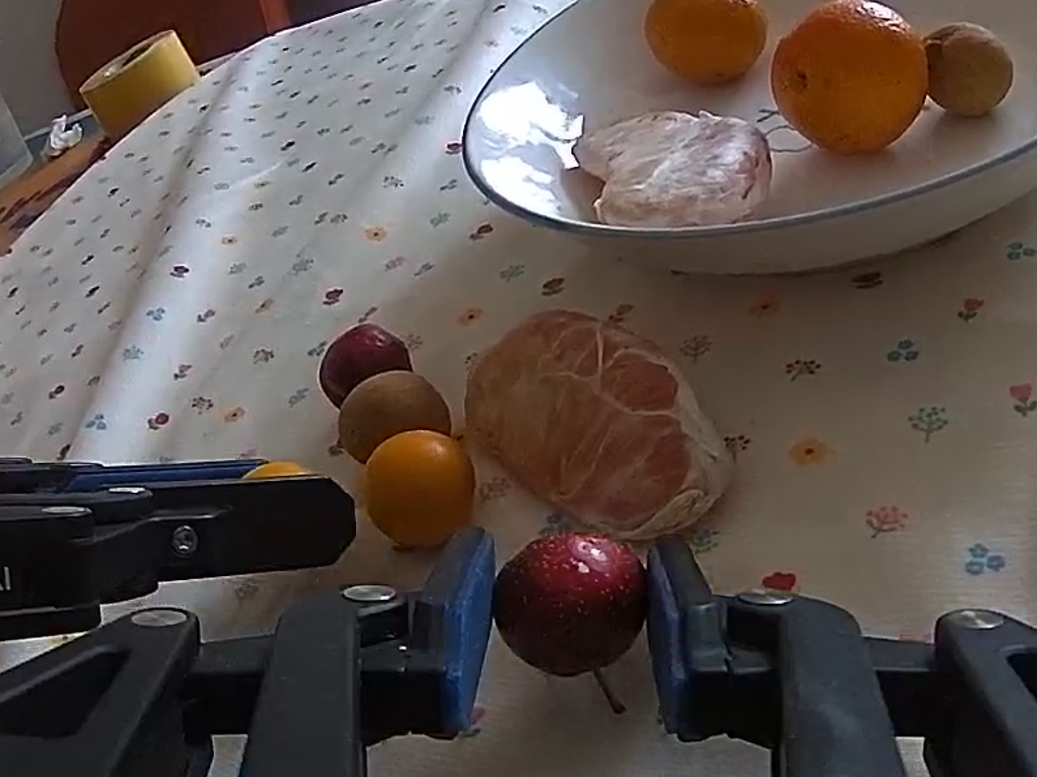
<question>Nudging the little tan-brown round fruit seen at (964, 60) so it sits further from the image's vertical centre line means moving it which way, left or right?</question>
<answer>right</answer>
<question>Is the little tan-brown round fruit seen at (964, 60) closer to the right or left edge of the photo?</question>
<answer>right</answer>
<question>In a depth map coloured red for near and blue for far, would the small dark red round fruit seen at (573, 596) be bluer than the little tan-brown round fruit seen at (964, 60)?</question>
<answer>no</answer>
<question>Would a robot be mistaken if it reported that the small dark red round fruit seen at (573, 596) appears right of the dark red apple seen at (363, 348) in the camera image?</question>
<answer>no</answer>
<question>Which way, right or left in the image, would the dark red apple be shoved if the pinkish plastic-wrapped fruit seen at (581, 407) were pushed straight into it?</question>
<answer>left</answer>
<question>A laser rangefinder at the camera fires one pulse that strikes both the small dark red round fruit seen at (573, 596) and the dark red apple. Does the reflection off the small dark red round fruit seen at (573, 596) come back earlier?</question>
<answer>yes</answer>
